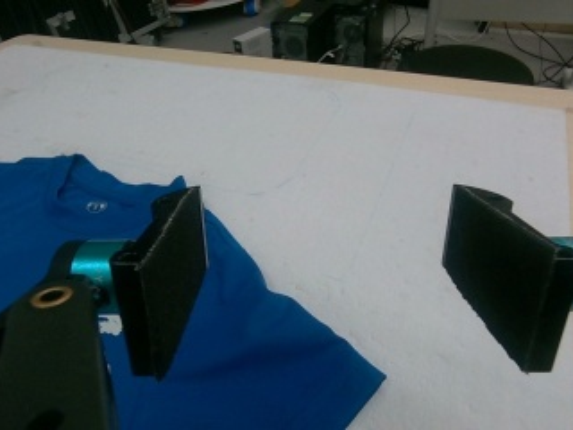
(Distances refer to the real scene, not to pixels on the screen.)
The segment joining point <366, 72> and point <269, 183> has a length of 0.213 m.
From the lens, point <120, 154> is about 0.364 m away.
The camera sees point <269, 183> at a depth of 0.312 m.
